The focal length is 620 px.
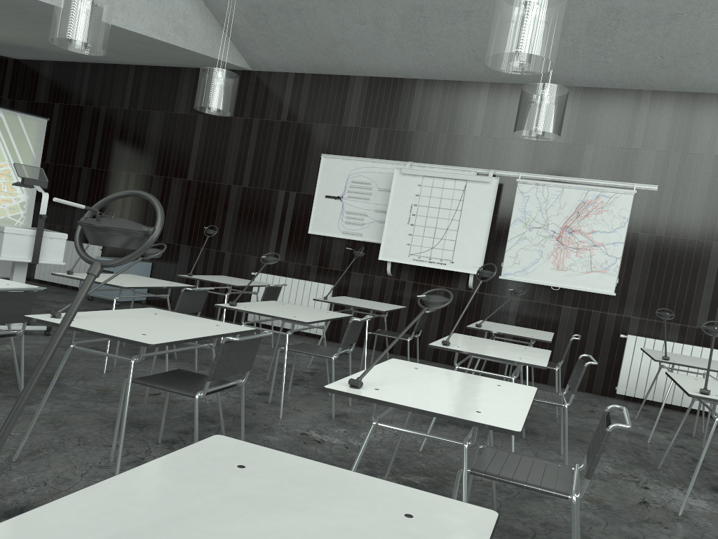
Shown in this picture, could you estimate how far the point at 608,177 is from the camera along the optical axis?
6.62m

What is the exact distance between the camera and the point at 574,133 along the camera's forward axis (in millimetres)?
6763

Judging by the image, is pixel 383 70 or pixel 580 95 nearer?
pixel 580 95

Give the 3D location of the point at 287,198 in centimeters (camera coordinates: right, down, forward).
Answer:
(-91, -90, 784)

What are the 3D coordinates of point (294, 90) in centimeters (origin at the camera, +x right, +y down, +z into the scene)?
(-81, -227, 789)

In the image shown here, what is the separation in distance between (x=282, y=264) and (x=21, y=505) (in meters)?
5.52

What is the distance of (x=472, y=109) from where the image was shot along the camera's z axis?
23.4 ft

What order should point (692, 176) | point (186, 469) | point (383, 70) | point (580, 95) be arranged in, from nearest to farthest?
point (186, 469)
point (692, 176)
point (580, 95)
point (383, 70)

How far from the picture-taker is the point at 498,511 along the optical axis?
3.05m

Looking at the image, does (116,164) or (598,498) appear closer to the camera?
(598,498)

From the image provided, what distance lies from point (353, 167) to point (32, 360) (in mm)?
4209

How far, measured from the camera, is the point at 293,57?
7.60 m

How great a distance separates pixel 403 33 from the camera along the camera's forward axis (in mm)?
6647

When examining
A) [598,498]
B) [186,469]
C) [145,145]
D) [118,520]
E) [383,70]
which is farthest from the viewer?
[145,145]

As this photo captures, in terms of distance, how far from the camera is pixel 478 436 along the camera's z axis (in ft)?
14.2

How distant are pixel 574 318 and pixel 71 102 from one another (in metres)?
7.50

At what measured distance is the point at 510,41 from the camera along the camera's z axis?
316 centimetres

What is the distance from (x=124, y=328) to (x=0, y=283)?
1.38m

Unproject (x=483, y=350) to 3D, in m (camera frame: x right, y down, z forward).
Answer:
(0.77, 0.50, 3.86)

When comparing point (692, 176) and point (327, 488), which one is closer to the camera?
point (327, 488)

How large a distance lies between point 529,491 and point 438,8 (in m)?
4.69

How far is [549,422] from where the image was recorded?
504cm

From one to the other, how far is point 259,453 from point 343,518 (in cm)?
34
